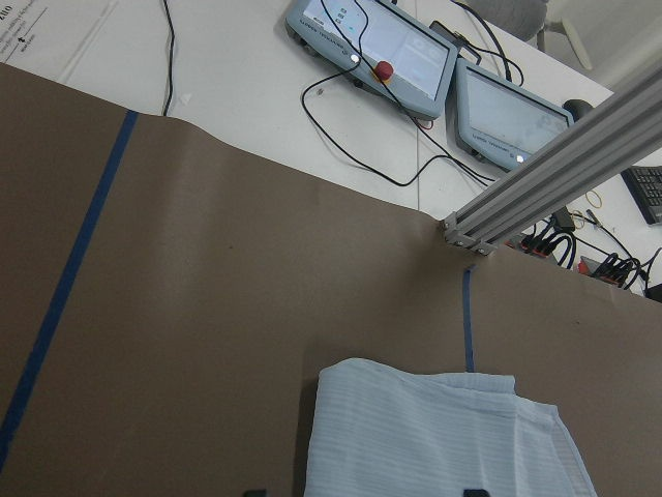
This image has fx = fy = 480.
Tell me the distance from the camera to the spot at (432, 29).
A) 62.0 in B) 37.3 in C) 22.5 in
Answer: B)
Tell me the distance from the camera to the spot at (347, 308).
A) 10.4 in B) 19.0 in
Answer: B)
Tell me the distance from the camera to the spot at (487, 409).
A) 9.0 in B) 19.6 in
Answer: B)
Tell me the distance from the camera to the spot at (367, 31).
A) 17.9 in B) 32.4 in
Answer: B)
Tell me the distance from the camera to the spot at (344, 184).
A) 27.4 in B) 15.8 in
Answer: A)
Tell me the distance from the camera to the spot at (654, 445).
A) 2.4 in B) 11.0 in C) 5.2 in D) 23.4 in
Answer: D)
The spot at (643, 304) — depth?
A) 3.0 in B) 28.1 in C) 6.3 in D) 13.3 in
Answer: B)
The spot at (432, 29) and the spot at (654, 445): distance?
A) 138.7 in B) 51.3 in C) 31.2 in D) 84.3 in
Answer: C)
